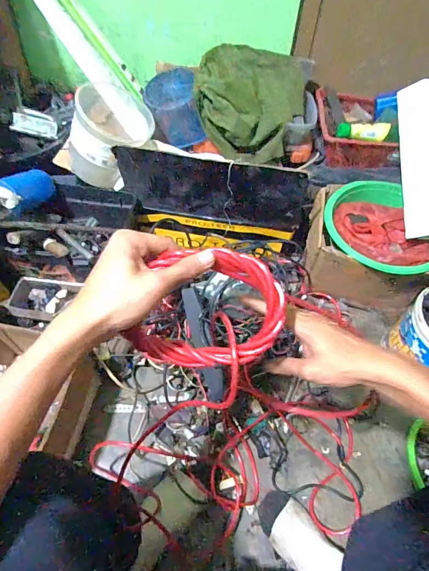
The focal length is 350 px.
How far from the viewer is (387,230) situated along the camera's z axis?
78.7cm

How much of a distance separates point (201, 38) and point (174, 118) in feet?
0.80

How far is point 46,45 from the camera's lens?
92.1 cm

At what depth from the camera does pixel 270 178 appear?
80.0 cm

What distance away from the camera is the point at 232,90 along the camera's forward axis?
0.83m

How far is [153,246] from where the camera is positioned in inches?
12.57

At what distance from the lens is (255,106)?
840 mm

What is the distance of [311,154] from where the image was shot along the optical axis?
91.2 centimetres

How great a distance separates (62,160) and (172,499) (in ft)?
2.47

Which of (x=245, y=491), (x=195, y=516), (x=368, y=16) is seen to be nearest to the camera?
(x=195, y=516)

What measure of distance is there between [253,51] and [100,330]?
2.870 ft

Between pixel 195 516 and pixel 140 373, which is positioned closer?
pixel 195 516

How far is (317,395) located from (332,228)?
1.235ft

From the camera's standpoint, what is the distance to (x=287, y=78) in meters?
0.87

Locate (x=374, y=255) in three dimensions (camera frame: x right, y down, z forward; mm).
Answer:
(334, -64, 738)

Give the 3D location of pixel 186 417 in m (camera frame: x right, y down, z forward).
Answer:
(-0.058, 0.279, 0.742)

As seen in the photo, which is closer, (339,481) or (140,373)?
(339,481)

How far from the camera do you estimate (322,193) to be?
86.6 cm

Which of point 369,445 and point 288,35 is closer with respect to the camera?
point 369,445

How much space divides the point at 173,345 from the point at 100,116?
83.0 centimetres

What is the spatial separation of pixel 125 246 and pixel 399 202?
680 mm

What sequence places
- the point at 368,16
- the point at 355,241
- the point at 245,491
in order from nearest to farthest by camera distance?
1. the point at 245,491
2. the point at 355,241
3. the point at 368,16

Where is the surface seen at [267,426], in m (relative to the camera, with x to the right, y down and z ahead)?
(0.112, 0.295, 0.736)
